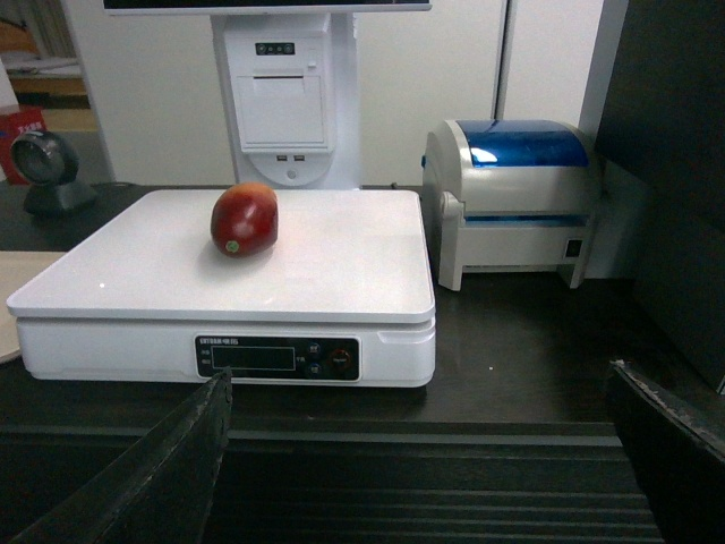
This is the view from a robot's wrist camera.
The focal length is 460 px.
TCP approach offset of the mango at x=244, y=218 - 0.297 m
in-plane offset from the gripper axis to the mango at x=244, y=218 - 0.124 m to the left, 0.082 m down
